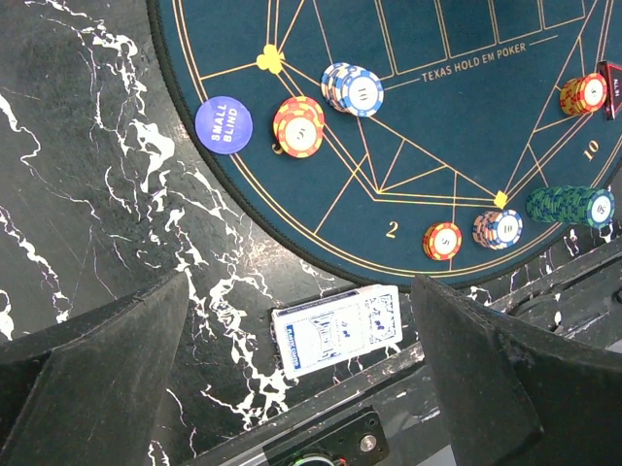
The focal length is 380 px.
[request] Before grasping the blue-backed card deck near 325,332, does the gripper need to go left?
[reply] nope
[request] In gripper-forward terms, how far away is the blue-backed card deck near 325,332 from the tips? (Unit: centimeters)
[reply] 8.4
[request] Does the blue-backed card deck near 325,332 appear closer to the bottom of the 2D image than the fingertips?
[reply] yep
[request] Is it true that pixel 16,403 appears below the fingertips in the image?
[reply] yep
